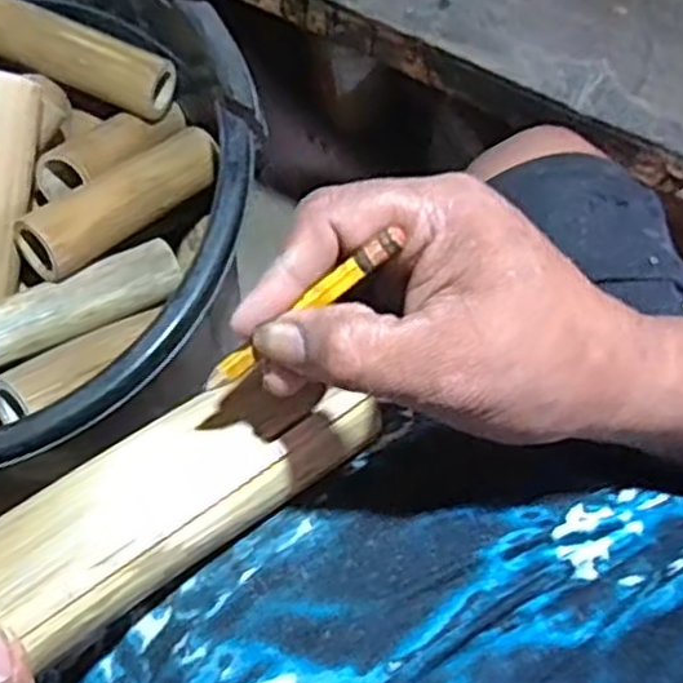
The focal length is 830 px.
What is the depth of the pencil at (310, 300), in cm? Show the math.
Opposite edges: (208, 388), (401, 232)
Real span parallel to the image plane: about 7.8 cm
Apparent span = sqrt((401 - 208)^2 + (388 - 232)^2) = 248 px
Depth = focal length * real span / apparent span = 830 * 7.8 / 248 = 26.1 cm
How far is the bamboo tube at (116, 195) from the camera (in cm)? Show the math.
Opposite edges: (22, 256), (216, 151)
Real span parallel to the image plane: about 17.9 cm
Apparent span = sqrt((216 - 22)^2 + (256 - 151)^2) = 221 px
Depth = focal length * real span / apparent span = 830 * 17.9 / 221 = 67.2 cm
